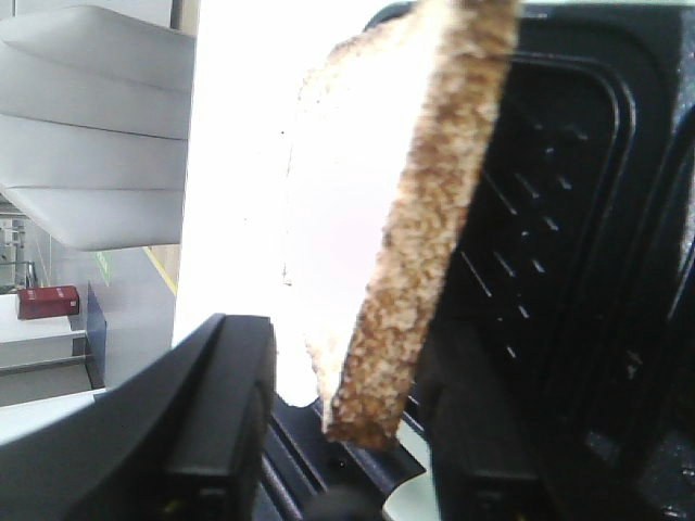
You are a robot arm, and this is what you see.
Does the surface at x=436, y=433 or the surface at x=287, y=472 sit farther from the camera?
Answer: For the surface at x=436, y=433 versus the surface at x=287, y=472, the deeper object is the surface at x=287, y=472.
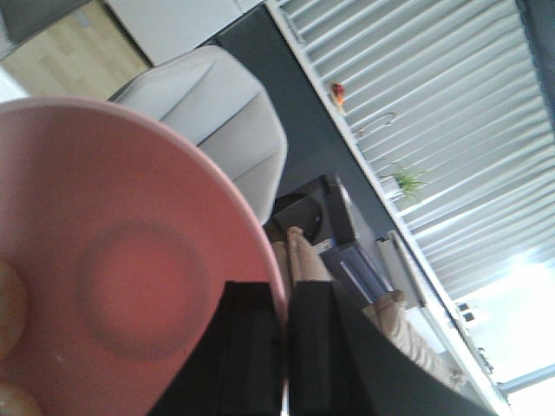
Does the surface at x=229, y=117 or the surface at x=200, y=32 sit farther from the camera?
Answer: For the surface at x=229, y=117 versus the surface at x=200, y=32, the deeper object is the surface at x=200, y=32.
